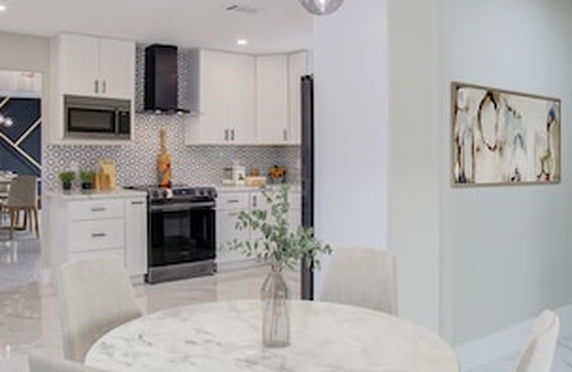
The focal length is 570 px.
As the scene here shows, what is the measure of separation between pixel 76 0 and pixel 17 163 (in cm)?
760

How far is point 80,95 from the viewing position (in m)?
5.52

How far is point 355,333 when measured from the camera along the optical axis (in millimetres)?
1782

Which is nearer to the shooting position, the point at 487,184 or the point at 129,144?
the point at 487,184

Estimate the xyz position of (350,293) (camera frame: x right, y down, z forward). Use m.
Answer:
(0.26, 0.44, 2.42)

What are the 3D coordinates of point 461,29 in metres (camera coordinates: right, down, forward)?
(1.04, -0.94, 3.41)

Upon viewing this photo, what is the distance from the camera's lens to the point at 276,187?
683 centimetres

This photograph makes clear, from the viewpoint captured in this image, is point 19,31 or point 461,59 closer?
point 461,59

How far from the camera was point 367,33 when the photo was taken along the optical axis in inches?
129

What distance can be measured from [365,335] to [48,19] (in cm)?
443

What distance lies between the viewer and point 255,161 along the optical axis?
7241mm

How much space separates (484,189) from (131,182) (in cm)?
401

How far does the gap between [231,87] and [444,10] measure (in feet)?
12.9

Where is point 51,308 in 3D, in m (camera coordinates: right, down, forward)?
(-1.93, 1.00, 4.65)

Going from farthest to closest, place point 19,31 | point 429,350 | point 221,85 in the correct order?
1. point 221,85
2. point 19,31
3. point 429,350

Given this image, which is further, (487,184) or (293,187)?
(293,187)

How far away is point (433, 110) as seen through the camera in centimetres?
292

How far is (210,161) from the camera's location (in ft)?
22.5

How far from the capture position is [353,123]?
340cm

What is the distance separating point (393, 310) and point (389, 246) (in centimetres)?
91

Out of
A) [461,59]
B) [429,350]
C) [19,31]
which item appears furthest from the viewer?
[19,31]

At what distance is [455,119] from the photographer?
3.28 m

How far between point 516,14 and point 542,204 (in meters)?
1.32
